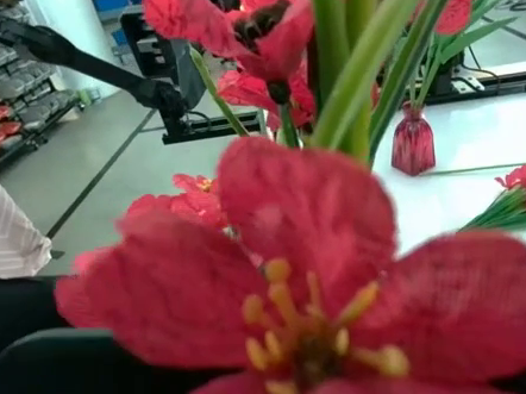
Input: Suppose the camera sits at the origin with axes x right, y forward, z up. Where, in inches, is the red vase?
Output: (8.8, 23.7, 2.7)
